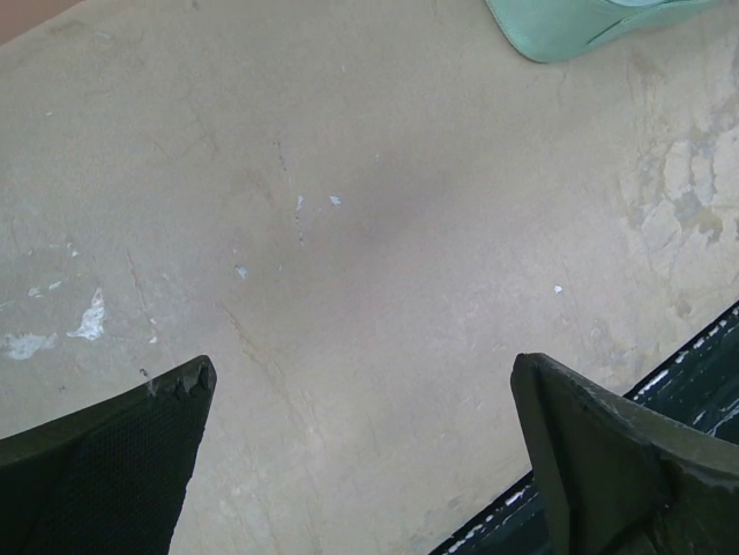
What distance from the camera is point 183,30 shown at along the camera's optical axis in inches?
11.48

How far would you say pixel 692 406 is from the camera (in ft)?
1.174

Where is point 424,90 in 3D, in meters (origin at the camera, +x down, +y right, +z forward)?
(-0.119, 0.036, 0.317)

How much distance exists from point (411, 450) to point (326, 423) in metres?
0.060

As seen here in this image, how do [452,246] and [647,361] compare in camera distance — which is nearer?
[452,246]

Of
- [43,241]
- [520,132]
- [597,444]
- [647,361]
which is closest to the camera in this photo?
[597,444]

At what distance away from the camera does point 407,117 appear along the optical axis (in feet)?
1.036

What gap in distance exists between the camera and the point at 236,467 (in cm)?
30.7

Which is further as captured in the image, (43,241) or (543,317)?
(543,317)

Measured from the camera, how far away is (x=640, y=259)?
1.147 ft

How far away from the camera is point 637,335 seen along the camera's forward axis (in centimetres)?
35.2

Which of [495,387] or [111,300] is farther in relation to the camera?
[495,387]

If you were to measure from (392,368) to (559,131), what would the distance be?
0.647 ft

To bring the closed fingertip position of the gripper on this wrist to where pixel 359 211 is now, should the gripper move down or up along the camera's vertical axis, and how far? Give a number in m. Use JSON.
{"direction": "up", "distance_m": 0.068}

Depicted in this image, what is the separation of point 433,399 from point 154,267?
191 millimetres

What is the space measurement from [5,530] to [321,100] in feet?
0.905

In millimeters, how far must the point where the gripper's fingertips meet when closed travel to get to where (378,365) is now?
174

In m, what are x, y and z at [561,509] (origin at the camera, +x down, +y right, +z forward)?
(0.057, 0.048, 0.119)

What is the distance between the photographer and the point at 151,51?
11.38 inches

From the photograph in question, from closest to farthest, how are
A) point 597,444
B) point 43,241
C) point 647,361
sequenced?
point 597,444 < point 43,241 < point 647,361

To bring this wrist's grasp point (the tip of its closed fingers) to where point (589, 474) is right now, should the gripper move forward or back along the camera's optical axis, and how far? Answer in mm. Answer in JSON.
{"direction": "back", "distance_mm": 45}

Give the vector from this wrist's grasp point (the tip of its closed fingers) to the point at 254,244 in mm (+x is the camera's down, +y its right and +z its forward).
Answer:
(-46, -70, 155)

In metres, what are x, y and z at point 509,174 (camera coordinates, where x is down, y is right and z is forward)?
(-0.069, 0.095, 0.329)

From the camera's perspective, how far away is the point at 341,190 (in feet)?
1.019

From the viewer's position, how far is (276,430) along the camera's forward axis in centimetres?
31.1

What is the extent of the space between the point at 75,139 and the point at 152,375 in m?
0.139

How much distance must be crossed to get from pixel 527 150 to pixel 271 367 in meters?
0.219
